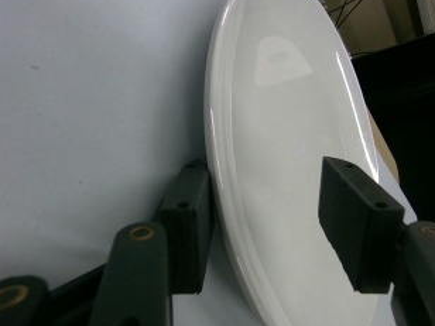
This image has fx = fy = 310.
What's the range from the camera to the white table @ (x=50, y=97) in cm? Answer: 8.1
What's the distance from my viewpoint to point (x=420, y=9) in cm? Answer: 117.6
Can you tell how far point (x=234, y=284) is from the camera in cm? Answer: 10.9
